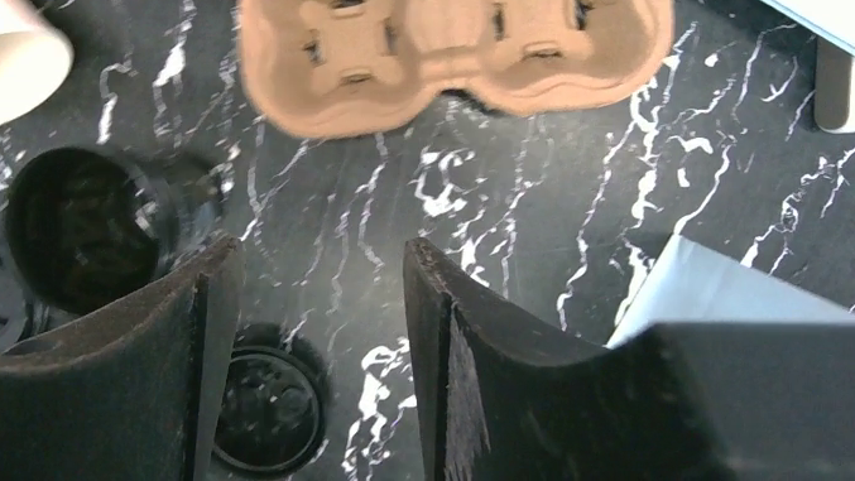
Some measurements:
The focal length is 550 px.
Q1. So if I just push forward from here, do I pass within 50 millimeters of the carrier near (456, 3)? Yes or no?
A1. no

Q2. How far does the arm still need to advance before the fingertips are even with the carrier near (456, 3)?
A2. 162 millimeters in the pointing direction.

